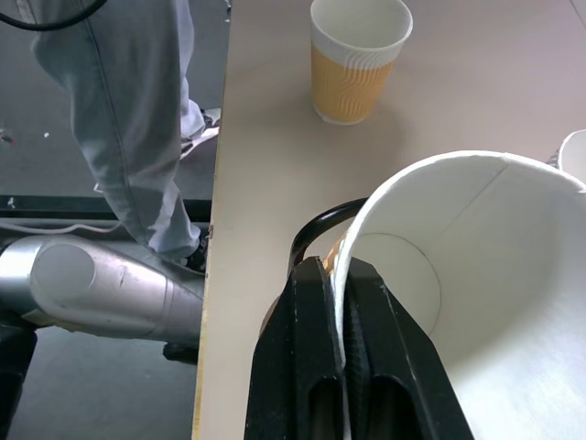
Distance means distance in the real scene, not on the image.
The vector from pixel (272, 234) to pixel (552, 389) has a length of 190 millimetres.
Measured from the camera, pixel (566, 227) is 90 millimetres away.
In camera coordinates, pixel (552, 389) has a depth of 103 millimetres.
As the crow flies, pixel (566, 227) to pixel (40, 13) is 551 millimetres.
